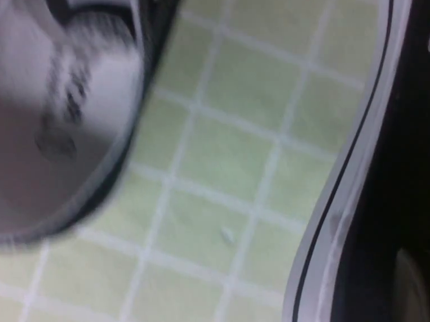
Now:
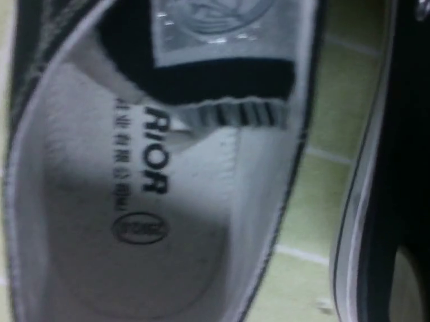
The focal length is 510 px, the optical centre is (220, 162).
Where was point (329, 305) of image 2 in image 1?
[228, 235]
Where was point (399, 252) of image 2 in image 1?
on the gripper
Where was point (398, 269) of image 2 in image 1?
on the gripper
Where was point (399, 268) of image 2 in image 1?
on the gripper
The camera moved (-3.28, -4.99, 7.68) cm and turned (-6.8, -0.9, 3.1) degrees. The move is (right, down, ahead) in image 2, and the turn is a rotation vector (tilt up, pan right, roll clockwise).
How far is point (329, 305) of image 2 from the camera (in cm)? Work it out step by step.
Match in image 1: (228, 235)
Lens distortion: small
With the camera's turn undone = (228, 235) rotated by (6.8, 0.9, -3.1) degrees = (238, 173)
Shift in y = 173 - 305 = -132 px
Pixels from centre = 173 - 162 = 11 px
Depth = (focal length * move down - pixels from centre * move ahead) / shift = (510 * (-4.99) - 11 * 7.68) / (-132) = (-2544.9 - 84.48) / (-132) = -2629.38 / (-132) = 19.9 cm
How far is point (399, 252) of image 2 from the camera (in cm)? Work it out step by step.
Match in image 1: it moves with the camera, so can't triangulate
Depth by eye ~ 11.6 cm
